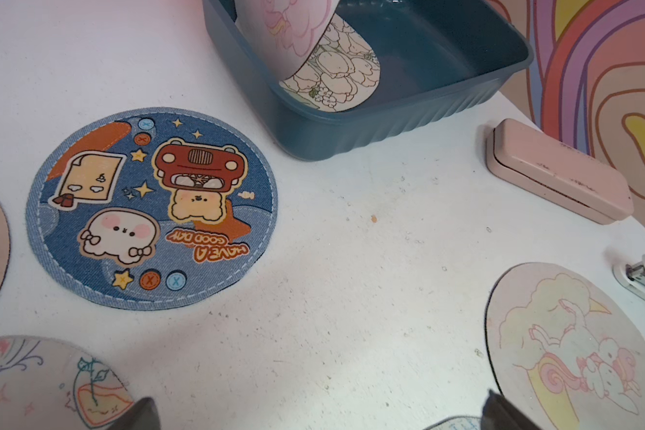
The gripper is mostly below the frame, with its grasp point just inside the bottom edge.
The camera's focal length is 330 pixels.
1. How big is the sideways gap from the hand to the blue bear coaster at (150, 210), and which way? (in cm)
Left: 12.9 cm.
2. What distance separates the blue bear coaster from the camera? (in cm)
25.6 cm.
